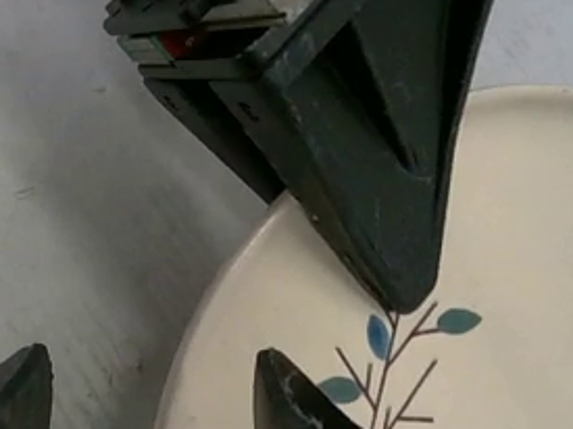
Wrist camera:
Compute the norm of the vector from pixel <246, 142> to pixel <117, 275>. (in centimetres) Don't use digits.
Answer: Eight centimetres
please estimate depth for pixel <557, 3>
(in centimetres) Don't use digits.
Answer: Thirty-five centimetres
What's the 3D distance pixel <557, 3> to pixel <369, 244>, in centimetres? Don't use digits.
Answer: Twenty-one centimetres
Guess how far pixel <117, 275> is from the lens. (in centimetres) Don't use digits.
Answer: Twenty-six centimetres
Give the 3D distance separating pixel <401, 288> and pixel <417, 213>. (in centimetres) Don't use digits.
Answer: Two centimetres
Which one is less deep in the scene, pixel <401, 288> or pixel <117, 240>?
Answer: Pixel <401, 288>
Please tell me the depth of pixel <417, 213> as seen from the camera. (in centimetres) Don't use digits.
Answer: Twenty centimetres
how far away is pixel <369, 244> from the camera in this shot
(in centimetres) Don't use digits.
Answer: Nineteen centimetres
